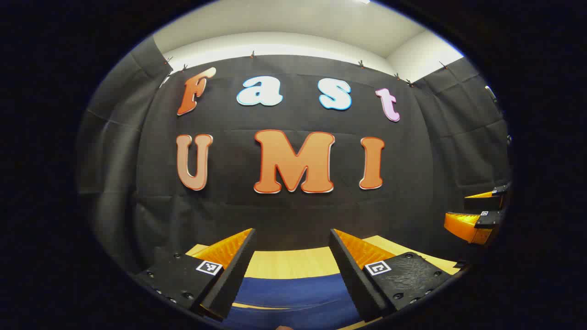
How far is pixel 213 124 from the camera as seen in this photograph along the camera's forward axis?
637 millimetres

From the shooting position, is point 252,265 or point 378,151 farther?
point 378,151

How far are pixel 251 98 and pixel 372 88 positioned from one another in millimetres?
710

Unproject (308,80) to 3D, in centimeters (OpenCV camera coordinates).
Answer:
(7.9, -55.3, 67.1)

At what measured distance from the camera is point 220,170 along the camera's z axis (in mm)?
641

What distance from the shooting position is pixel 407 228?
26.75 inches

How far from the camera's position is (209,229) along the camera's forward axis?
0.63 metres

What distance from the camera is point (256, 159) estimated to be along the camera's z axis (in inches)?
25.70

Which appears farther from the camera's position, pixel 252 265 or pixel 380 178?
pixel 380 178

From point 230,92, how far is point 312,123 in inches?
18.97

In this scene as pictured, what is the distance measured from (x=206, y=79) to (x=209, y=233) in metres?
1.03

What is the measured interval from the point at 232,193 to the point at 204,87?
0.72 metres

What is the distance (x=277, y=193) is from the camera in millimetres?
663

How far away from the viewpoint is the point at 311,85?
0.67m

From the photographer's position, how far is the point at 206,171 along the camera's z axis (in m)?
0.62

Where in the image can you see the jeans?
[293, 293]

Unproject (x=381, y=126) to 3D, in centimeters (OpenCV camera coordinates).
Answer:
(47.9, -26.5, 67.2)
